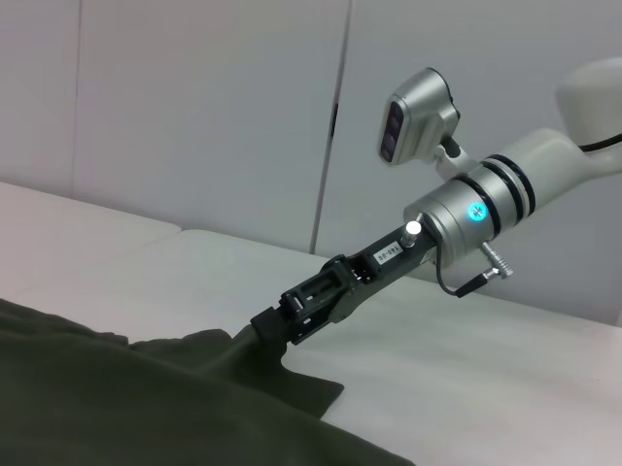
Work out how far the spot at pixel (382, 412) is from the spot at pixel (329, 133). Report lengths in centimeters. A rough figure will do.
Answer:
43 centimeters.
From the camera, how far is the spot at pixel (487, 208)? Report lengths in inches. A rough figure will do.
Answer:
18 inches.
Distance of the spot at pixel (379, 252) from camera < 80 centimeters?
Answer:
Yes.
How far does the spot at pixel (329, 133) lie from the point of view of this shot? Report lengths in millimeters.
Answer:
768 millimeters.
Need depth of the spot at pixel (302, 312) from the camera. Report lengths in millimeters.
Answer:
433 millimeters.
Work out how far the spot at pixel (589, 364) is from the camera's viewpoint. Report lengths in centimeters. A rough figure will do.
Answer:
57 centimeters.
